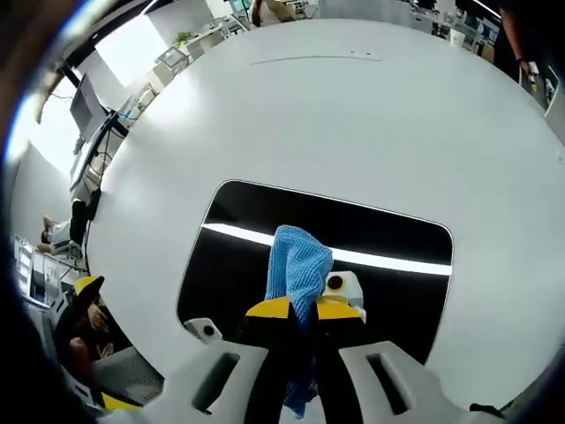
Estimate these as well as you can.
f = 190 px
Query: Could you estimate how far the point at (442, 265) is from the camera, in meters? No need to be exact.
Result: Its depth is about 0.11 m.
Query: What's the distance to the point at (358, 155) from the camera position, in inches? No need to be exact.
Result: I'd say 7 in.
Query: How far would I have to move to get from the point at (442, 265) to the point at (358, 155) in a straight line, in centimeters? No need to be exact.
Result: Around 13 cm, point to point.
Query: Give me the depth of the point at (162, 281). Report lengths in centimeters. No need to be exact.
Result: It's about 17 cm away.
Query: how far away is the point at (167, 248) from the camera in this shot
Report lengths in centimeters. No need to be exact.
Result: About 18 cm.
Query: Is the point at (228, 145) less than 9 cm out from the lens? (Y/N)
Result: N
